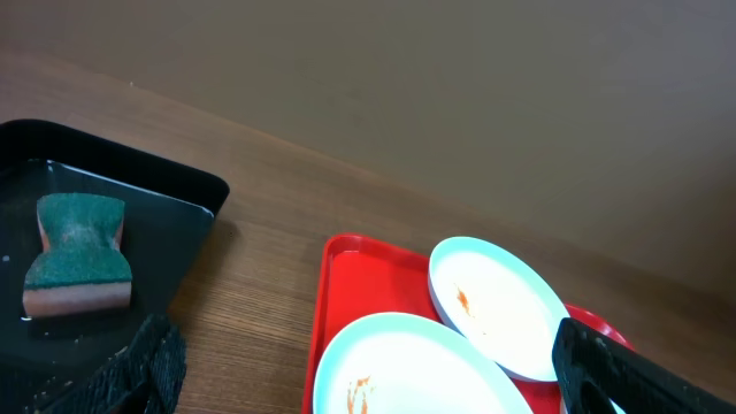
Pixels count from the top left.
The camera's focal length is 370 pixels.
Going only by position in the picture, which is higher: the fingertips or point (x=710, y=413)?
The fingertips are higher in the picture.
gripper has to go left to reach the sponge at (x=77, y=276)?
Yes
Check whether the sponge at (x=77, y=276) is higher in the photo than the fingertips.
Yes.
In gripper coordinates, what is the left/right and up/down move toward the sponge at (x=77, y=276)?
Move the gripper 7.1 inches to the left and 2.6 inches down.
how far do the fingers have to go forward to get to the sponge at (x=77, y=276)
Estimated 4.5 inches.
